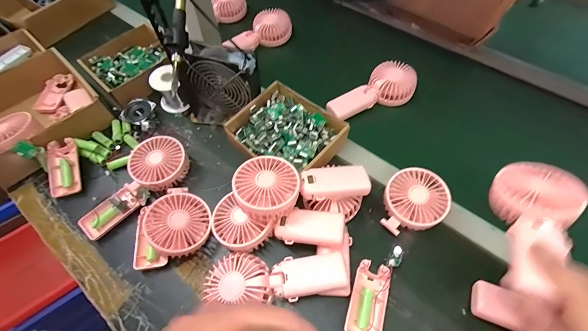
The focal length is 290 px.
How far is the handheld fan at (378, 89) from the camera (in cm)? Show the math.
Endpoints: (340, 120), (411, 66)
Actual span: about 17.0 cm
Apparent span = sqrt((411 - 340)^2 + (120 - 66)^2) = 89 px
Depth = focal length * actual span / apparent span = 290 * 17.0 / 89 = 55.4 cm
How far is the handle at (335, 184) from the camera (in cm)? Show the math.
Endpoints: (300, 185), (370, 181)
Actual span: about 10.0 cm
Apparent span = sqrt((370 - 300)^2 + (185 - 181)^2) = 70 px
Depth = focal length * actual span / apparent span = 290 * 10.0 / 70 = 41.4 cm
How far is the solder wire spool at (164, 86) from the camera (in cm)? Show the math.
Endpoints: (158, 67), (178, 113)
Actual span: about 9.8 cm
Apparent span = sqrt((178 - 158)^2 + (113 - 67)^2) = 50 px
Depth = focal length * actual span / apparent span = 290 * 9.8 / 50 = 56.8 cm
